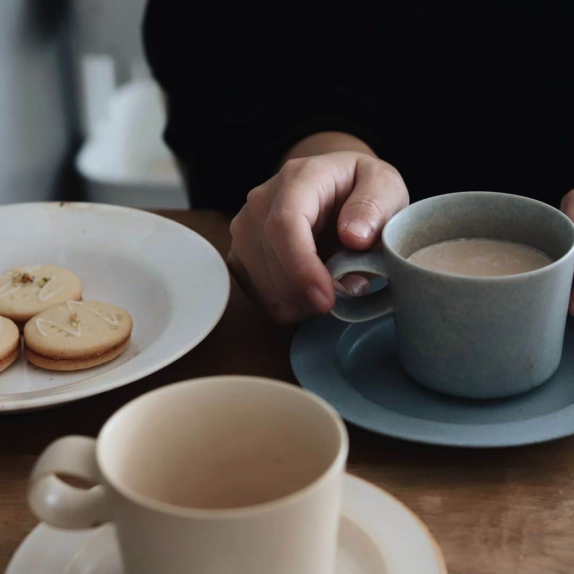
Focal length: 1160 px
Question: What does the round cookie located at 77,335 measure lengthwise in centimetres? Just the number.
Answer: 5.5

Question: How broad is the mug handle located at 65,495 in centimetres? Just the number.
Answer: 2.5

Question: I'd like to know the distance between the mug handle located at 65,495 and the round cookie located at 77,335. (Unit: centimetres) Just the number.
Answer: 19.4

